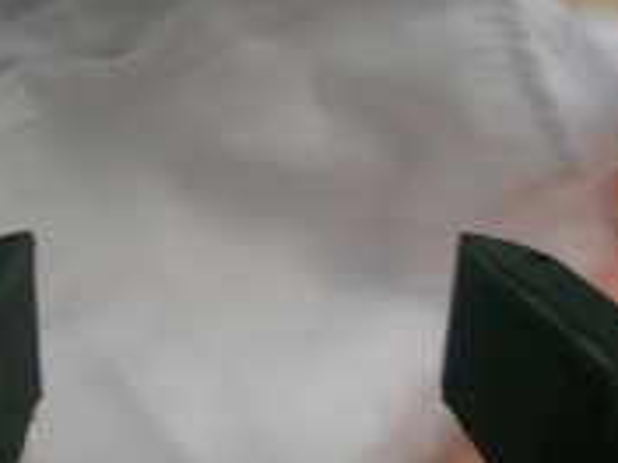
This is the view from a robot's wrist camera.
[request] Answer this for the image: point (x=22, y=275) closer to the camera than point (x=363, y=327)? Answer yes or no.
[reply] yes
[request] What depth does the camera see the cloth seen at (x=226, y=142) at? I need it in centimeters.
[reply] 22.5
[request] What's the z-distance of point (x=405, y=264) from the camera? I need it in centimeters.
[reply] 23.2
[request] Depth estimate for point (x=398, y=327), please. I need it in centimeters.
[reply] 22.0
